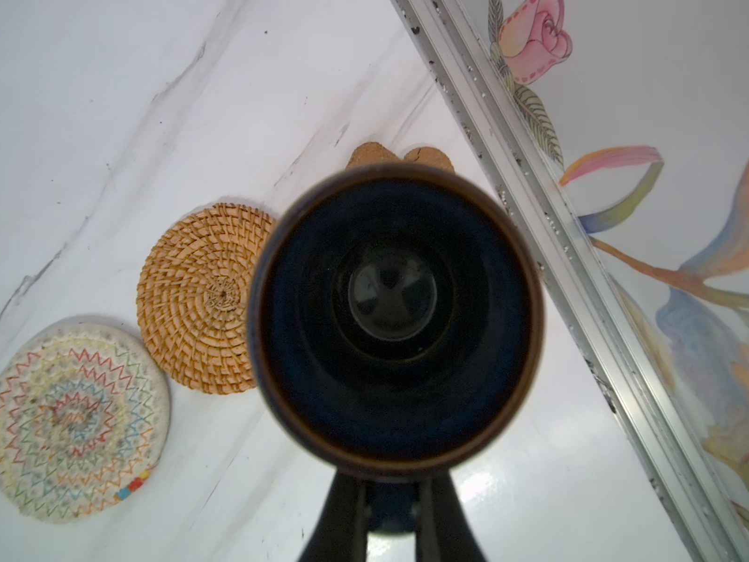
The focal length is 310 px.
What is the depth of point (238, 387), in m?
0.188
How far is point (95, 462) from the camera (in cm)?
18.3
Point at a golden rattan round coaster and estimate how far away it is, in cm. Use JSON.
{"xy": [200, 262], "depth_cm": 19.3}
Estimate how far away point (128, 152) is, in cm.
20.3
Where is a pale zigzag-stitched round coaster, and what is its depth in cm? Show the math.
Pixel: (78, 414)
Endpoints: (20, 351), (129, 495)
Size in the image = sqrt((129 - 20)^2 + (495 - 351)^2) = 181 px
Actual size: about 10.4 cm
Distance = focal length * actual size / size in the image = 310 * 10.4 / 181 = 17.8 cm
